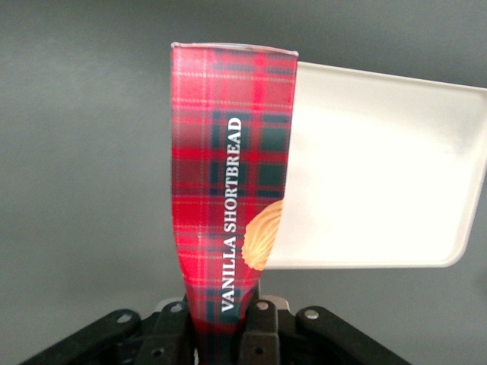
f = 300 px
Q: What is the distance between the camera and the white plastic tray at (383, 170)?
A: Close to 16.1 inches.
